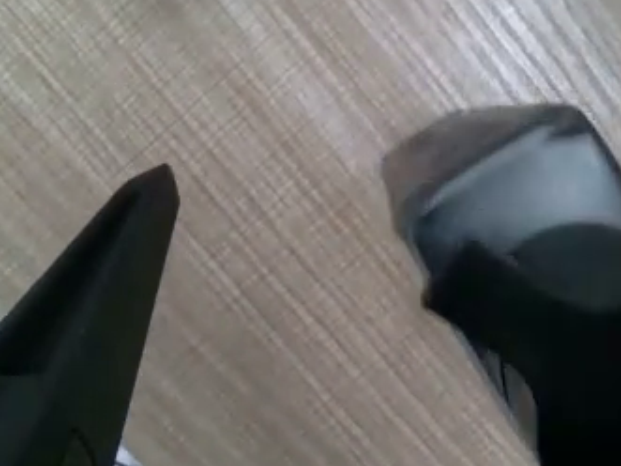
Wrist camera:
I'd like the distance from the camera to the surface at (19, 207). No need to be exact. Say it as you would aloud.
Seven inches.
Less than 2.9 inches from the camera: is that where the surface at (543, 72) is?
No.
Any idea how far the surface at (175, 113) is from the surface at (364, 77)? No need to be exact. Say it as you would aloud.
Two inches.
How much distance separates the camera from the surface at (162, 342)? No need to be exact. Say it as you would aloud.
Eight inches.
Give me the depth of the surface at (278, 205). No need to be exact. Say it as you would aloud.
Seven inches.
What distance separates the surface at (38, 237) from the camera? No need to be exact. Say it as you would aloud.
Eight inches.
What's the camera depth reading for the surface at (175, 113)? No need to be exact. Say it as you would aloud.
Seven inches.
